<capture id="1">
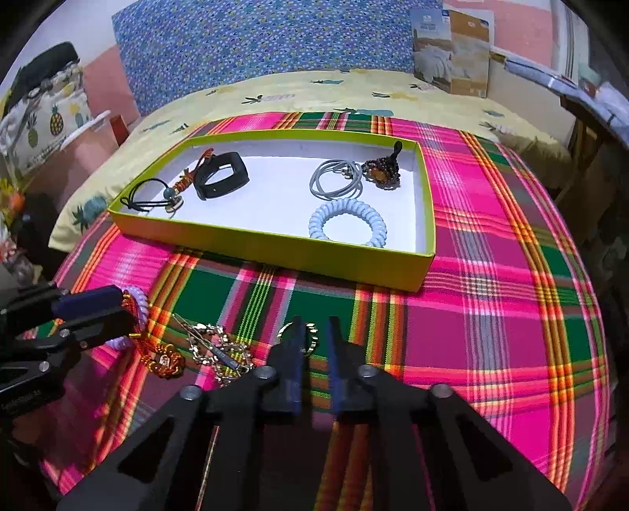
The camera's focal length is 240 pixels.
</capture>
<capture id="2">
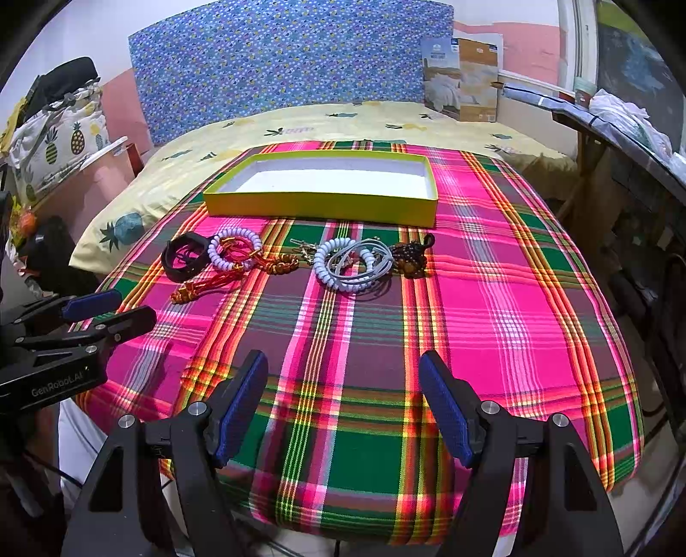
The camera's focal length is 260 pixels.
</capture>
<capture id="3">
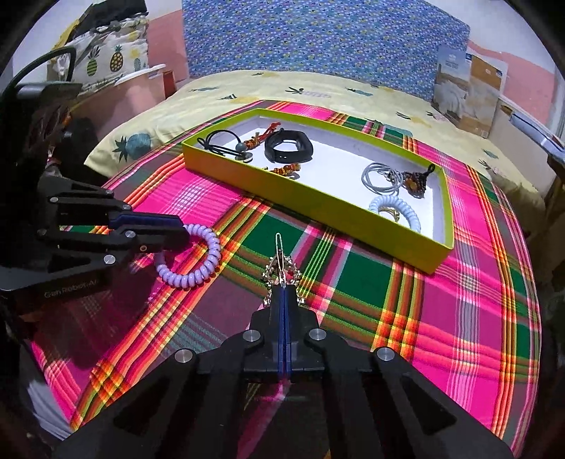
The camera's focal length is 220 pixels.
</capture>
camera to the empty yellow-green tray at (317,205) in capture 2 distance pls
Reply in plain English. The empty yellow-green tray at (317,205) in capture 2 sits about 26.9 cm away.
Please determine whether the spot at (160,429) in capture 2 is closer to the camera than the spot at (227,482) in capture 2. Yes.
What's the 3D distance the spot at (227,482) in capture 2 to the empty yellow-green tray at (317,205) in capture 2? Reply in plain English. Close to 25.6 cm.
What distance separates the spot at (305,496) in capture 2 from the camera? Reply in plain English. 10.4 cm, roughly.
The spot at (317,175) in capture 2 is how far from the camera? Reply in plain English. Depth: 36.7 cm.
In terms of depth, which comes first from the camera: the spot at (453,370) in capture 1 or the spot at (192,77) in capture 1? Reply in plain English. Going with the spot at (453,370) in capture 1.
